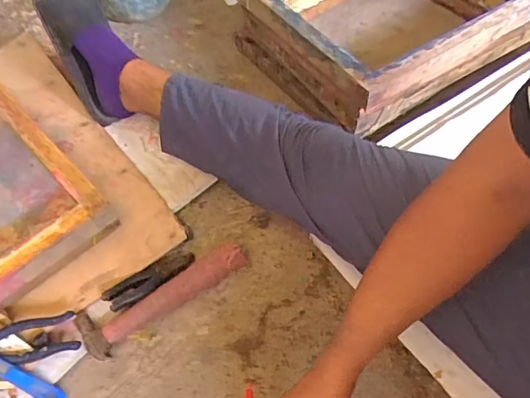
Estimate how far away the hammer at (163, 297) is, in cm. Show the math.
Edges: (82, 341), (246, 263)
Physical size parallel to the image plane: about 27.3 cm
Apparent size = sqrt((246 - 82)^2 + (341 - 263)^2) = 182 px
Focal length: about 450 px
Distance from the camera = focal length * physical size / apparent size = 450 * 27.3 / 182 = 67.5 cm
